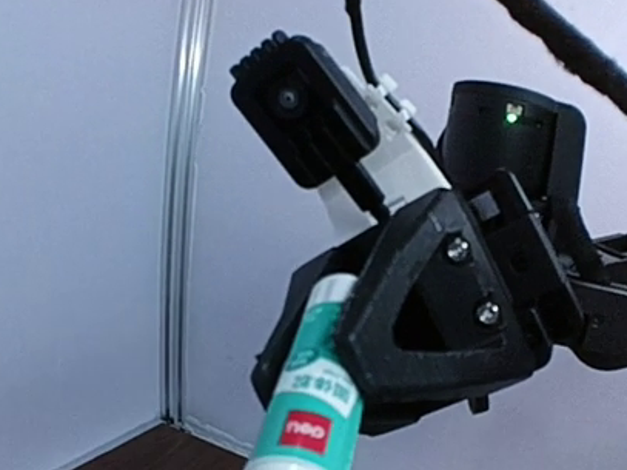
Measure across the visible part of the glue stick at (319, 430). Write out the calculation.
Actual size ~ 1.8 cm
Endpoints: (266, 415), (354, 441)
Apparent size = sqrt((354 - 266)**2 + (441 - 415)**2) = 92 px
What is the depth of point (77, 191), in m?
0.606
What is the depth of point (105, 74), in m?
0.602
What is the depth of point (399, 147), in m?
0.178
